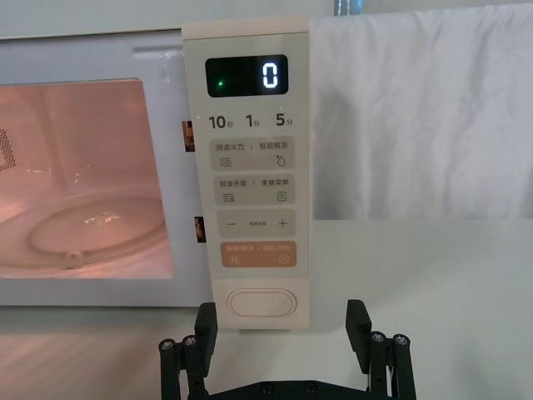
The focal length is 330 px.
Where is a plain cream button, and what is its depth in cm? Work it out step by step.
Location: (271, 303)
Endpoints: (228, 303), (296, 303)
Span in the image = 296 - 228 = 68 px
True span ≈ 5.6 cm
Distance = focal length × true span / span in the image = 330 × 5.6 / 68 = 27.2 cm
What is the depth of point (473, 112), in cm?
52.4
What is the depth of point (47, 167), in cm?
52.8
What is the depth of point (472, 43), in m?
0.490
